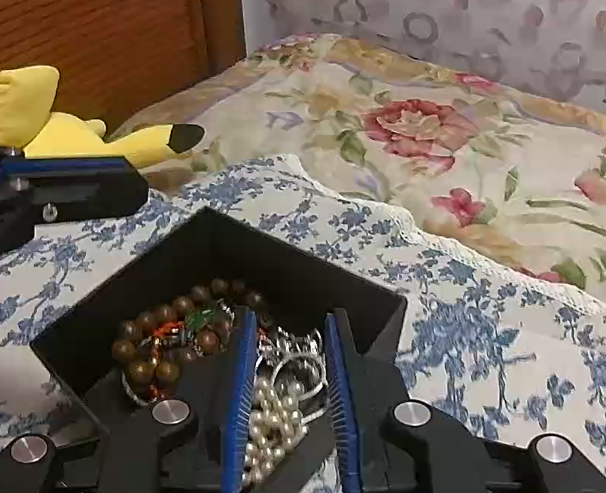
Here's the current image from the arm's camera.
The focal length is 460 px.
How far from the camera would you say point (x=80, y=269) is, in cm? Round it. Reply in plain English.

Somewhere near 31 centimetres.

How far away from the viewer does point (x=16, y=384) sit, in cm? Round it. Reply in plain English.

It's roughly 23 centimetres from the lens.

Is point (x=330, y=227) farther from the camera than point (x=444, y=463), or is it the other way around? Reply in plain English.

The farther one is point (x=330, y=227).

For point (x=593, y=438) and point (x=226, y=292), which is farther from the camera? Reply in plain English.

Point (x=226, y=292).

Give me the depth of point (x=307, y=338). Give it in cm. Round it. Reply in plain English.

24 centimetres.

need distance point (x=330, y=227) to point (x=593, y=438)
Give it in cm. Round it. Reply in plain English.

52 centimetres or so.

